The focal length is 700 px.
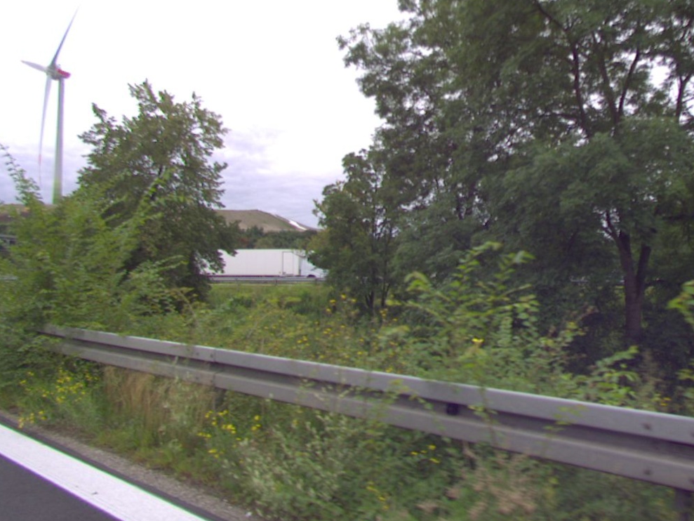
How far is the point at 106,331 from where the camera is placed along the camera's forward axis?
801 cm

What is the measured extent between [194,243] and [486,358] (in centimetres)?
2182

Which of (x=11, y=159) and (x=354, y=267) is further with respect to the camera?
(x=354, y=267)

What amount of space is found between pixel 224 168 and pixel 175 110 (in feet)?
14.5

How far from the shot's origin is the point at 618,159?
1138cm

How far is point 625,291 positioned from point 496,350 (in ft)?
11.4

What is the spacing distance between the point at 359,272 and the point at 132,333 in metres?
36.6

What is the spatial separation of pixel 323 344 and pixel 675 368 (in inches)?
1585

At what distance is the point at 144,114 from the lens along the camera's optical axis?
32809 millimetres

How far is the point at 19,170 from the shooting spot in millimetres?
8717

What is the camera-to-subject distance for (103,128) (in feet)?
111

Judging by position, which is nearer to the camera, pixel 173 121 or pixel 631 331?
pixel 631 331

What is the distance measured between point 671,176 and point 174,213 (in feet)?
84.8

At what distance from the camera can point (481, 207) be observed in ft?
54.1

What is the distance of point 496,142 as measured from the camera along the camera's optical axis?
1766 cm

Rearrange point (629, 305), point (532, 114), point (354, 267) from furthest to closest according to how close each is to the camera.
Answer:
point (354, 267) > point (629, 305) > point (532, 114)

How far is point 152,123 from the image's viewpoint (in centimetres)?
3156

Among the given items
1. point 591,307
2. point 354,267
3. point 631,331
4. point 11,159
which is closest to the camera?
point 11,159

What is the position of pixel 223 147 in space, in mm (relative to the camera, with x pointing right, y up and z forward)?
(-5453, 5021, 32993)

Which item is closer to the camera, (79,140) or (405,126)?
(405,126)

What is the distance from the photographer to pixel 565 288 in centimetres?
1306

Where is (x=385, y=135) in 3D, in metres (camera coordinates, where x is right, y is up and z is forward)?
(1.41, 4.30, 24.70)

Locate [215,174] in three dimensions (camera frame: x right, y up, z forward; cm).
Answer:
(-608, 398, 3468)
